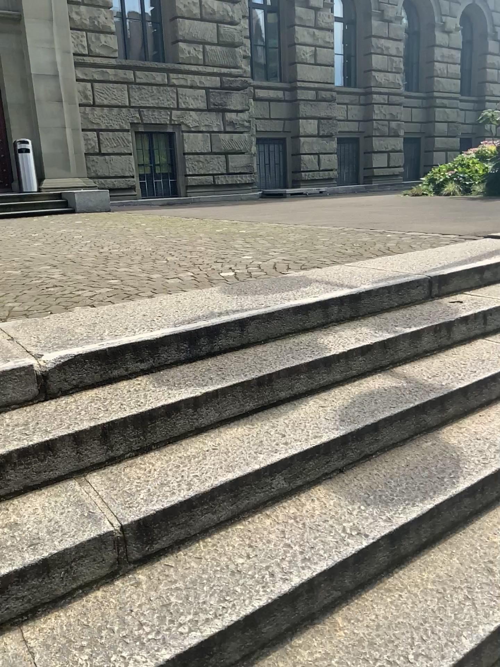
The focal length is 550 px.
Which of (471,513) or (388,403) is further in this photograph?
(388,403)

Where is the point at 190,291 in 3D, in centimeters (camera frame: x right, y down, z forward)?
(-32, -18, 298)

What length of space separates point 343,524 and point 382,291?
5.05ft

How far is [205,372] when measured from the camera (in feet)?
7.10

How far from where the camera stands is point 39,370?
194cm

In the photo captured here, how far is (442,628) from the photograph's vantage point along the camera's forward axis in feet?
4.88

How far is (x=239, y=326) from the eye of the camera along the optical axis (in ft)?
7.91

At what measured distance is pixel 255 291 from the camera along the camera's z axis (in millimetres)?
2879

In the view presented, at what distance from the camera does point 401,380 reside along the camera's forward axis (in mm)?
2379

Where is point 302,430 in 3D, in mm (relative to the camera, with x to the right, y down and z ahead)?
(193, 377, 2016)

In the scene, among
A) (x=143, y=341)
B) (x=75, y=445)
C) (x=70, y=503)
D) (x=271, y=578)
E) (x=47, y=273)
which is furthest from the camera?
(x=47, y=273)

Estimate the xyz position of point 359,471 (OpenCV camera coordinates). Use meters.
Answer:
(0.39, 0.51, 1.96)

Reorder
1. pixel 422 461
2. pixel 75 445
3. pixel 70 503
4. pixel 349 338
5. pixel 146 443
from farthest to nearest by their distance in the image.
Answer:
pixel 349 338
pixel 422 461
pixel 146 443
pixel 75 445
pixel 70 503

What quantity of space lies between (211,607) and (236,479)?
1.27 feet

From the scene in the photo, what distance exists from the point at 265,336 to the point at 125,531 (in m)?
1.18

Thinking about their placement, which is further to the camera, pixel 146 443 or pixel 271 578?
pixel 146 443

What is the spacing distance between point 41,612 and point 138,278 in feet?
7.54

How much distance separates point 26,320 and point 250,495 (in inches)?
56.4

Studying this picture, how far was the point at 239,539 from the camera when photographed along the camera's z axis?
65.0 inches

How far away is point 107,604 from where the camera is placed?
1.42 meters

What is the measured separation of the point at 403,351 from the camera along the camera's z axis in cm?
255

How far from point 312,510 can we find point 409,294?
1601mm
